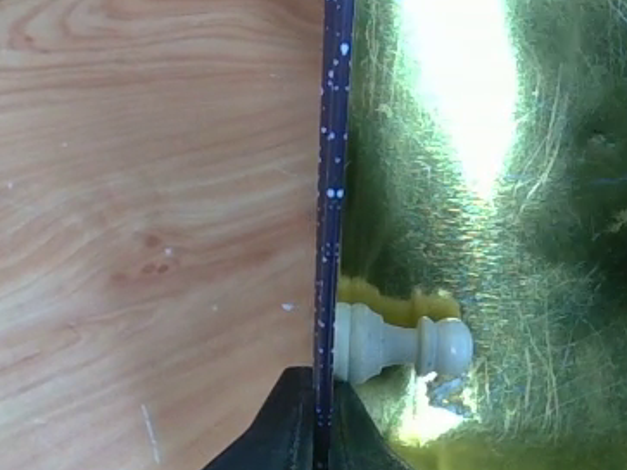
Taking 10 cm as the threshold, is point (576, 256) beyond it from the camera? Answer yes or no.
yes
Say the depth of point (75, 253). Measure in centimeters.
28.2 cm
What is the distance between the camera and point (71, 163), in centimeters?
28.9 cm
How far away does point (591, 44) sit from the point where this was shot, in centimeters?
14.1 cm
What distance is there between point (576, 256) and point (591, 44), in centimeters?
4.1 cm
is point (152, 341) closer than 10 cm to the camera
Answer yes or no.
no
